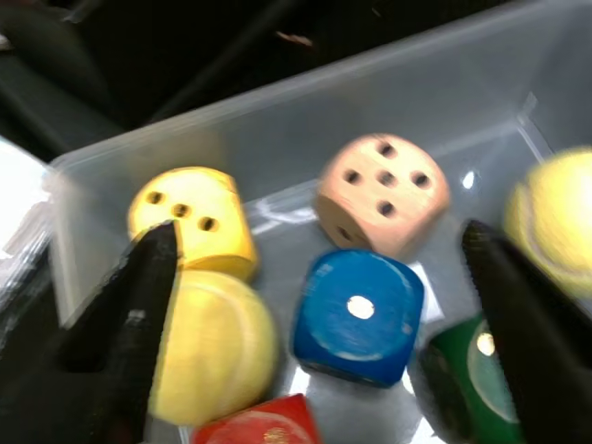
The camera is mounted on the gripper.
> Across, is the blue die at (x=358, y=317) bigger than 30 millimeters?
yes
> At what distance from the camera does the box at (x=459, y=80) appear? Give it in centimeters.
23 centimeters
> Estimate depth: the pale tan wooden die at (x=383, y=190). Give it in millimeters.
215 millimeters
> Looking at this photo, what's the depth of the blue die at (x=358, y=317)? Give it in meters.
0.19 meters
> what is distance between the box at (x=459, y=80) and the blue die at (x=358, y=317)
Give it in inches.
5 inches
